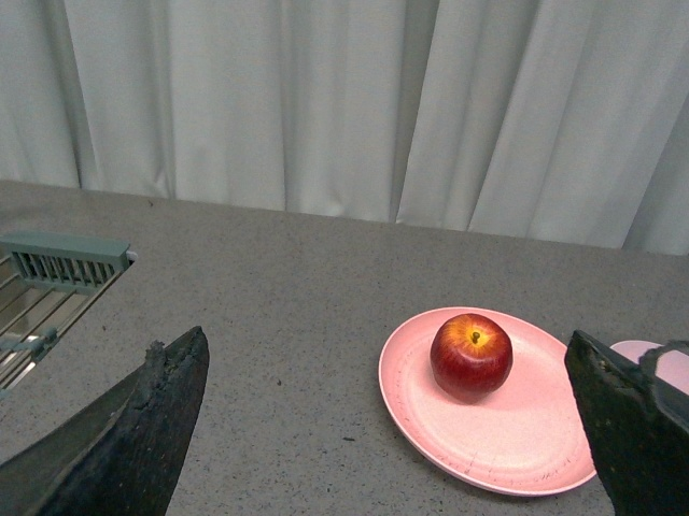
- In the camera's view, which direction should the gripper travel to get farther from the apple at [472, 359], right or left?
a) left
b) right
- a) left
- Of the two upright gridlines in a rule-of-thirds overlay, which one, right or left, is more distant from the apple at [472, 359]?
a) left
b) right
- a) left
